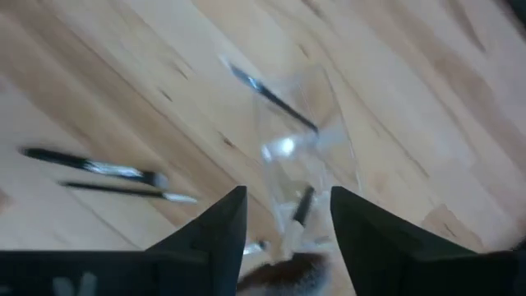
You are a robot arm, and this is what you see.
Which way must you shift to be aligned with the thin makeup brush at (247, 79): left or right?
Left.
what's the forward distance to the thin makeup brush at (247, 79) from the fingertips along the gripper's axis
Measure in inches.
7.0 inches.
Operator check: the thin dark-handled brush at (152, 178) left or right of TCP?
Left.
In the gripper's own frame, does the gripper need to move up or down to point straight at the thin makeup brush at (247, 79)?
Up.
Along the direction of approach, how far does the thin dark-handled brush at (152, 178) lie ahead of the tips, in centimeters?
14.8 centimeters.
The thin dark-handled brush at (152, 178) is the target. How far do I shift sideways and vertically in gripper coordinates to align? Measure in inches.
Left: 4.9 inches, down: 2.7 inches.
